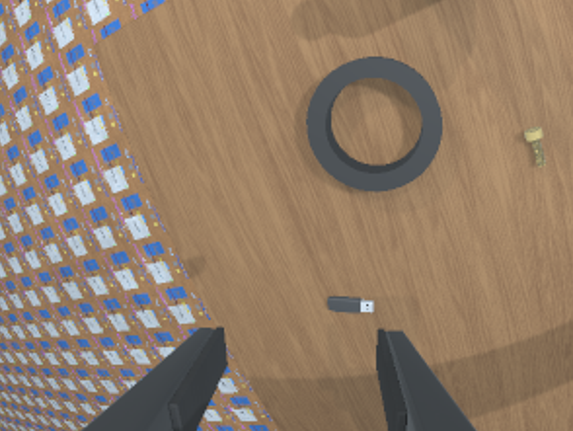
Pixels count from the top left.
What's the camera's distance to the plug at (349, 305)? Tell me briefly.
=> The plug at (349, 305) sits 40.5 centimetres from the camera.
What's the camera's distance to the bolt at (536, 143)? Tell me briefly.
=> The bolt at (536, 143) sits 29.3 centimetres from the camera.
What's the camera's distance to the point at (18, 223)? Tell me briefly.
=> The point at (18, 223) sits 178.9 centimetres from the camera.
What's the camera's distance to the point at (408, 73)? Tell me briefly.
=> The point at (408, 73) sits 29.2 centimetres from the camera.
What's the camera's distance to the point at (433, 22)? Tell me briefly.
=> The point at (433, 22) sits 29.2 centimetres from the camera.
